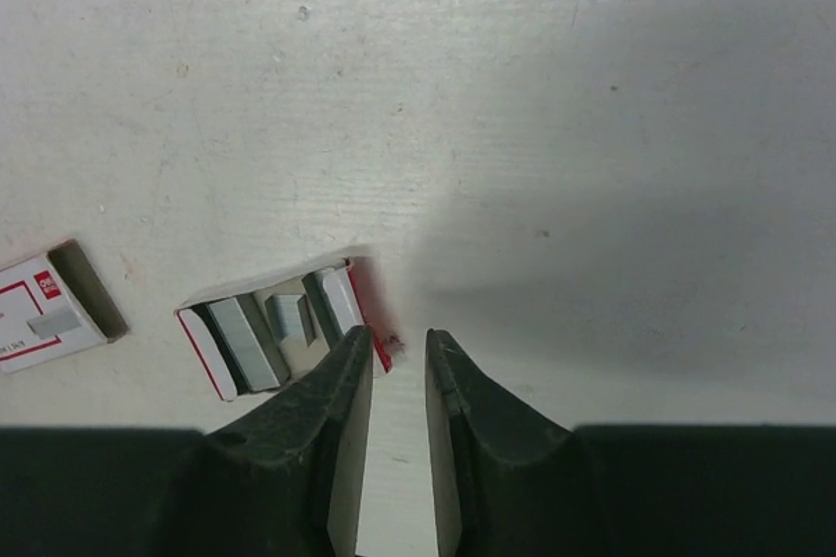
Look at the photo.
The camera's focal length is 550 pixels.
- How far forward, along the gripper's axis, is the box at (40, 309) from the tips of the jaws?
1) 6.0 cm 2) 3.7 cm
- 2) 3.7 cm
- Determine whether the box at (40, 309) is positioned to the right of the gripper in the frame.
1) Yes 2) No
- 2) No
